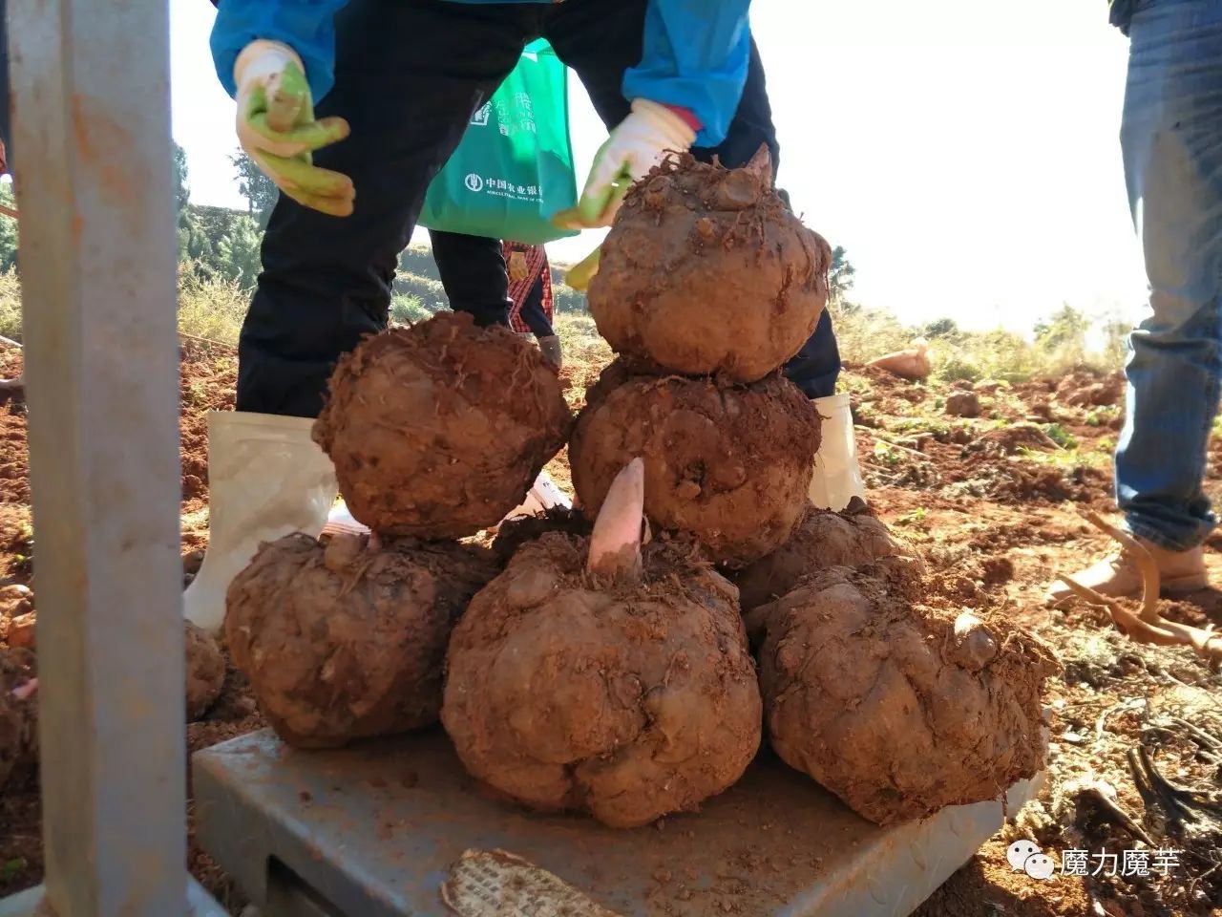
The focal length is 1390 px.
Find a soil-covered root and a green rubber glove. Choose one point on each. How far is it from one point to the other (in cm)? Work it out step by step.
Soil-covered root: pixel (602, 685), depth: about 94.7 cm
Green rubber glove: pixel (287, 129), depth: about 120.8 cm
Difference across the image: about 52.1 cm
Depth difference = 120.8 - 94.7 = 26.1 cm
Total distance = sqrt(difference across the image^2 + depth difference^2) = sqrt(52.1^2 + 26.1^2) = 58.3 cm
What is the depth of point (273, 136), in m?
1.204
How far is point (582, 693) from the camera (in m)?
0.942
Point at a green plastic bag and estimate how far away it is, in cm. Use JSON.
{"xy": [512, 159], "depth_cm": 184.1}
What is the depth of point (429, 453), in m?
1.059
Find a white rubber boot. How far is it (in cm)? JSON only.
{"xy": [254, 499], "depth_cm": 147.2}
